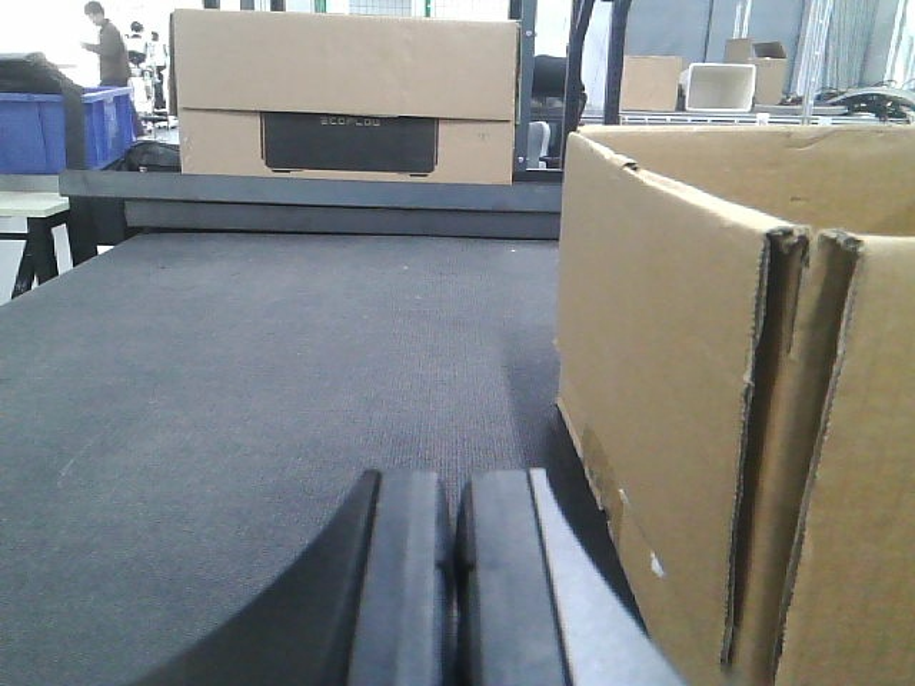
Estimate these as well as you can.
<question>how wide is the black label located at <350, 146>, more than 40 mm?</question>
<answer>Yes</answer>
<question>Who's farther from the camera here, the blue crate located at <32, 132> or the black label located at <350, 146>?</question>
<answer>It would be the blue crate.</answer>
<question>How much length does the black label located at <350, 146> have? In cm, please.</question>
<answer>around 24.7 cm</answer>
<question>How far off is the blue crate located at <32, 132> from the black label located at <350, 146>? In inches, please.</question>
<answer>My estimate is 35.1 in.</answer>
